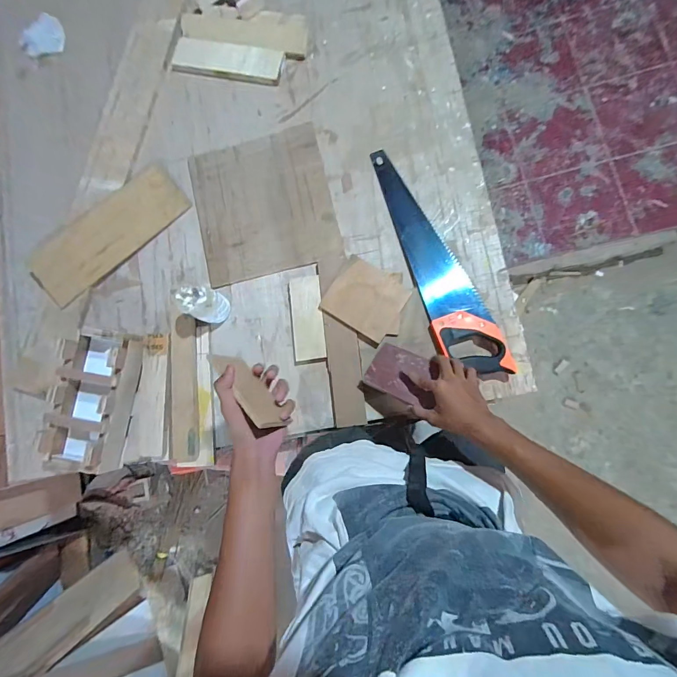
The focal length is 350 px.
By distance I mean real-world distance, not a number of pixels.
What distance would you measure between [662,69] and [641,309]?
0.833m

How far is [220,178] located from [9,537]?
132.9cm

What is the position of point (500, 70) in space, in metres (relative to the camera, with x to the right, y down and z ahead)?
(0.606, -1.001, 1.290)

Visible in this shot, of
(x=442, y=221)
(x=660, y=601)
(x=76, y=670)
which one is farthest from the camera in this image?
(x=76, y=670)

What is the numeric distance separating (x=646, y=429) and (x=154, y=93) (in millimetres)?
1800

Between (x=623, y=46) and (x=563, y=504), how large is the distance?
1657mm

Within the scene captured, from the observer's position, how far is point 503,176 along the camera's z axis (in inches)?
50.25

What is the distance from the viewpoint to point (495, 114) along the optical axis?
4.214 ft

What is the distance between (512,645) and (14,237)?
1.115 meters

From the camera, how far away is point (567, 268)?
126.9 cm

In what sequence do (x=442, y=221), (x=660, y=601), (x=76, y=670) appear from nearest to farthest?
(x=660, y=601)
(x=442, y=221)
(x=76, y=670)

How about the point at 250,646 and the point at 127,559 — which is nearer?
the point at 250,646

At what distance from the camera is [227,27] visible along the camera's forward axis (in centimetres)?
80.1

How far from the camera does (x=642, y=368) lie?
1260mm

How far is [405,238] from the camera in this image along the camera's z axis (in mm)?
713

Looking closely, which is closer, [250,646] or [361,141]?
[250,646]

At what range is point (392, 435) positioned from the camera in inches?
30.32

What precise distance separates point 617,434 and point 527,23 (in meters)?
1.556

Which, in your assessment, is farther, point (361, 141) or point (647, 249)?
point (647, 249)

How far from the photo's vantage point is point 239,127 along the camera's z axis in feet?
2.564

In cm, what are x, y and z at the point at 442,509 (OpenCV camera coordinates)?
(12.6, 20.7, 41.8)

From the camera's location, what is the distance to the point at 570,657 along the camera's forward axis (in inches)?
7.23

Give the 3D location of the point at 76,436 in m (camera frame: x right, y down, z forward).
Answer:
(-0.545, 0.203, 0.719)
